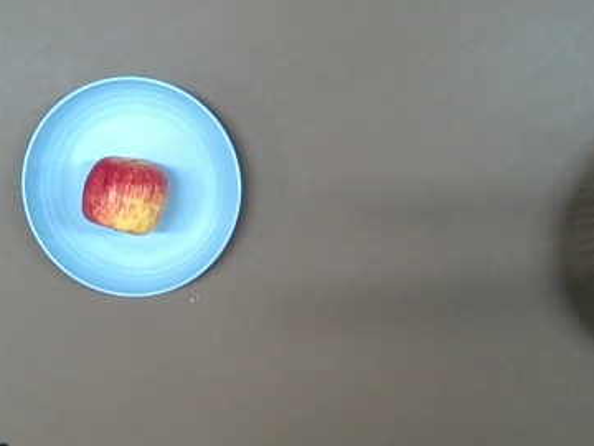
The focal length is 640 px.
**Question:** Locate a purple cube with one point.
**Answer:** no purple cube in view

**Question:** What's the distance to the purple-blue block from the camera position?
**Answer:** purple-blue block not found

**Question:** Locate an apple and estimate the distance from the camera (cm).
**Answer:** (127, 195), 52.0 centimetres

